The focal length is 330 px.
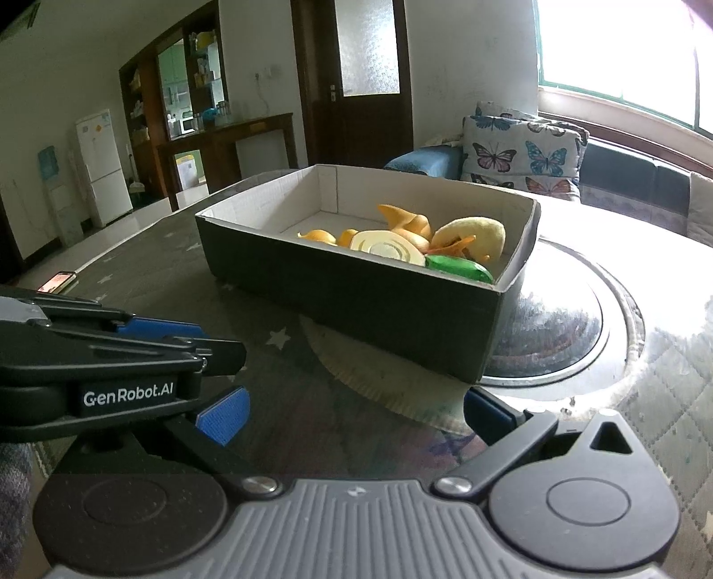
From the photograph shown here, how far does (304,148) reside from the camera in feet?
7.546

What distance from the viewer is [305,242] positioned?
0.209m

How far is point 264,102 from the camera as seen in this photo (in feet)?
7.179

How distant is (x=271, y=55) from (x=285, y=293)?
102.25 inches

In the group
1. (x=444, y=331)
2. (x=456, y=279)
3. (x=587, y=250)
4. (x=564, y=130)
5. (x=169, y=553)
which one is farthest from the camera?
(x=564, y=130)

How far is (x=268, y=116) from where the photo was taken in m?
2.040

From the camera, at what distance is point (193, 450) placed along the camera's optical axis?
0.066 metres

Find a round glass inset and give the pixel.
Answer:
(579,339)

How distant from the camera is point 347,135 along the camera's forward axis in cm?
225.3

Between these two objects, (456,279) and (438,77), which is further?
(438,77)

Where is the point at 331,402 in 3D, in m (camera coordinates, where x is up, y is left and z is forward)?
(-0.055, 0.014, 0.191)

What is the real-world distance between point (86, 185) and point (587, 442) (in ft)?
14.868

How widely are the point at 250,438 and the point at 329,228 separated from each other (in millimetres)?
271

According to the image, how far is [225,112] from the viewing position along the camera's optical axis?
2216 mm

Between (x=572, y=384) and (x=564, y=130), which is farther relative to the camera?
(x=564, y=130)

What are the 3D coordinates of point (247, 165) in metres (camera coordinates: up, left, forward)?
(1.260, 0.952, 2.604)

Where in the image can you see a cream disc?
(388,250)

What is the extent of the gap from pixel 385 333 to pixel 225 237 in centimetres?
15.6

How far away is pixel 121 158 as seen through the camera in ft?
10.686
